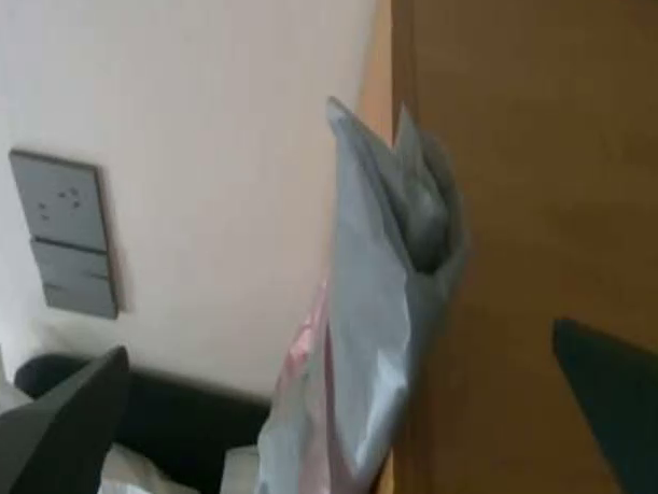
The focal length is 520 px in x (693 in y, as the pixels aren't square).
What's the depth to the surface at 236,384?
0.697 metres
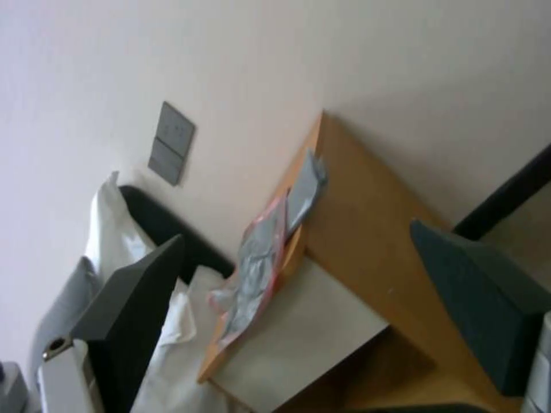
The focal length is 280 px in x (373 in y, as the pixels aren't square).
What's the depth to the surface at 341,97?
0.599 metres
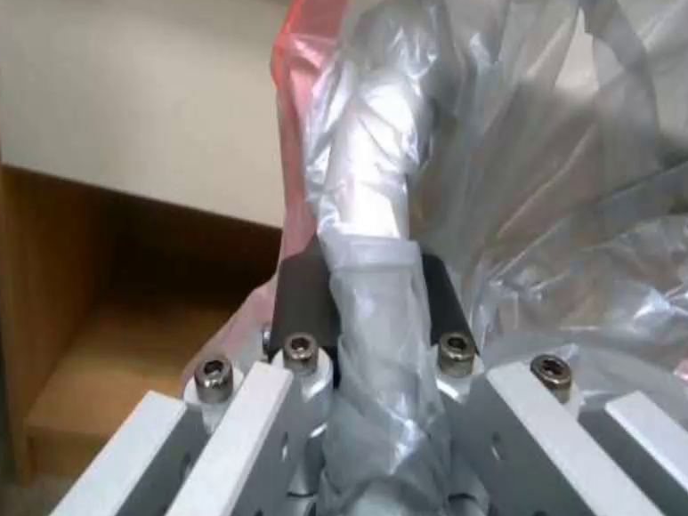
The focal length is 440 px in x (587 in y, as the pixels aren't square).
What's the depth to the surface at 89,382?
0.471 metres
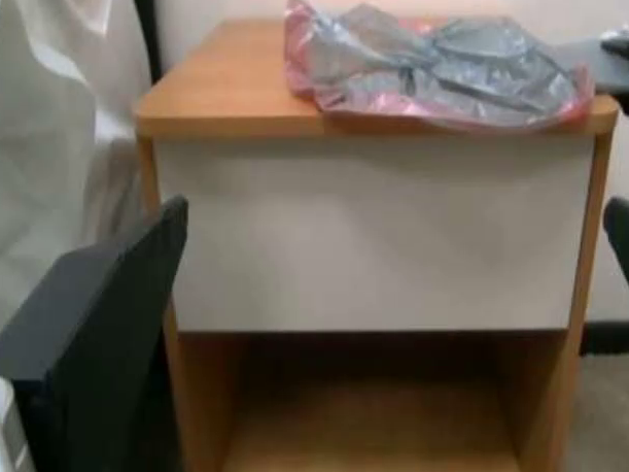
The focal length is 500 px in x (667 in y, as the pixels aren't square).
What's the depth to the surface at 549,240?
0.420 metres
